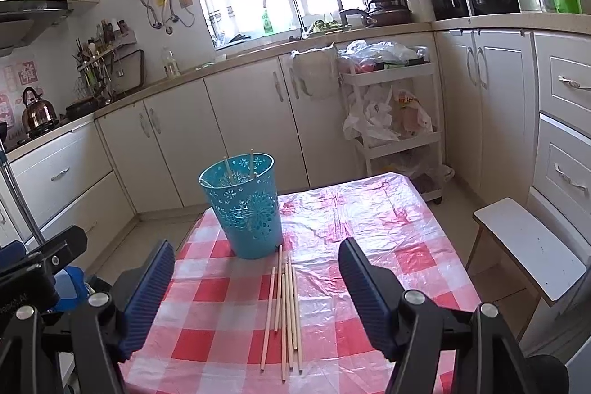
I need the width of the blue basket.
10.5cm

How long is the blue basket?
19.1cm

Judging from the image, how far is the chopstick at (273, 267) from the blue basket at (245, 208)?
11.4cm

